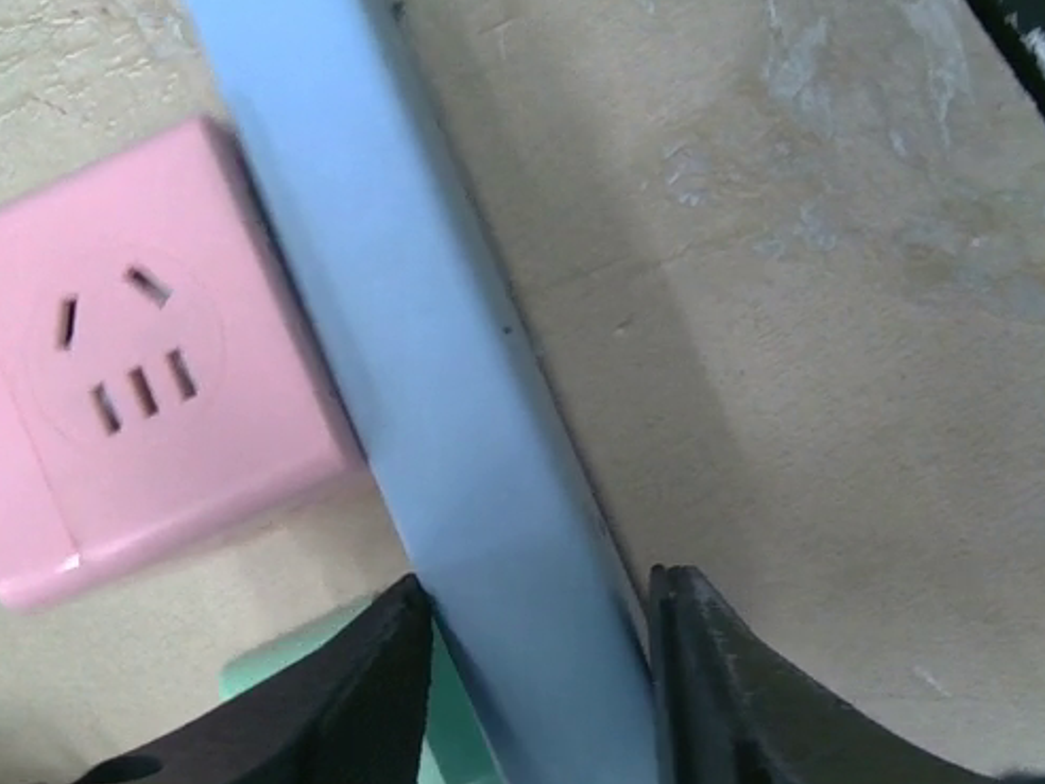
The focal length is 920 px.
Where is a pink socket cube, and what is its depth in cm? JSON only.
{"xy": [94, 324], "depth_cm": 13.8}
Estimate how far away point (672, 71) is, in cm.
16.5
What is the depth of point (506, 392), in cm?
14.5
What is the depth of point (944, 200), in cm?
15.2
